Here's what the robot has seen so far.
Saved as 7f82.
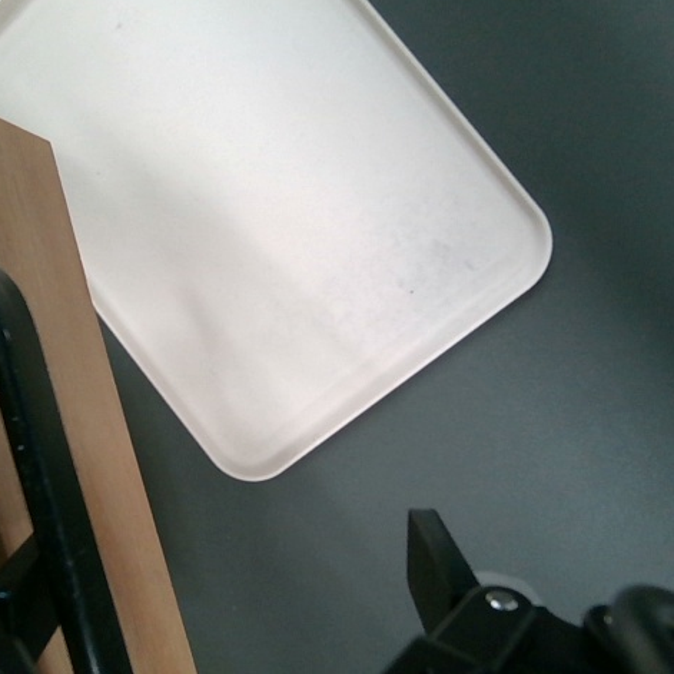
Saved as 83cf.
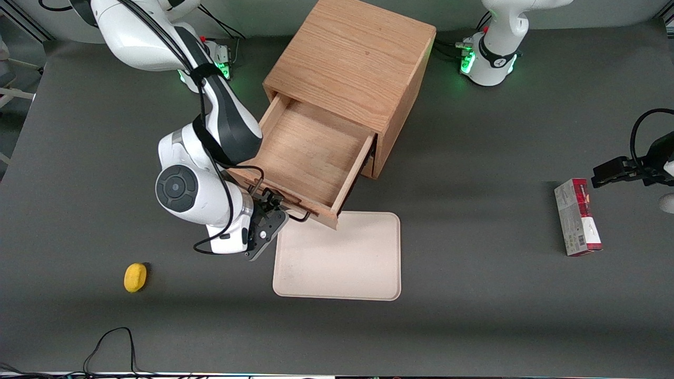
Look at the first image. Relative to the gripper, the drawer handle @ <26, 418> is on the left.
